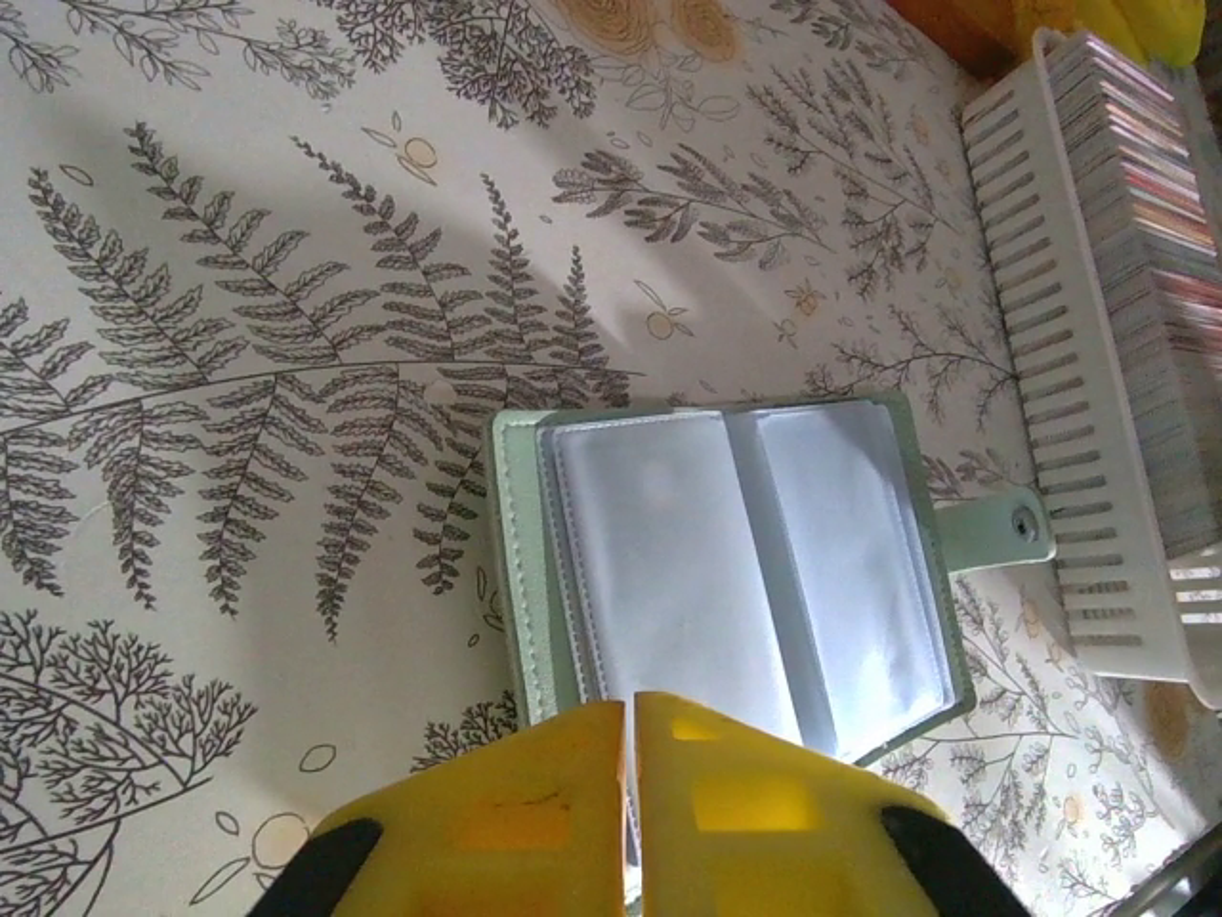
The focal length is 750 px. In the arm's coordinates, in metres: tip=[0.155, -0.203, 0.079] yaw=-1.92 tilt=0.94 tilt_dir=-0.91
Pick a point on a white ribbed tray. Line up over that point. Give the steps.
White ribbed tray: pixel (1142, 619)
Going straight down, the gripper lands at: (433, 718)
Gap right in the image: about 0.246 m
Gap up in the image: about 0.026 m
Image right, in the arm's axes = (cos(yaw), sin(yaw)) = (cos(-1.92), sin(-1.92)) = (-0.342, -0.940)
Image up, in the arm's axes = (-sin(yaw), cos(yaw)) = (0.940, -0.342)
Move = gap right * image right + gap up * image up = 0.246 * (-0.342, -0.940) + 0.026 * (0.940, -0.342) = (-0.060, -0.240) m
New position = tip + move = (0.155, -0.203) + (-0.060, -0.240) = (0.095, -0.443) m
Length of the move = sqrt((-0.060)^2 + (-0.240)^2) = 0.247 m
Lined up before the move (within 0.02 m)? 0.247 >= 0.02, so no
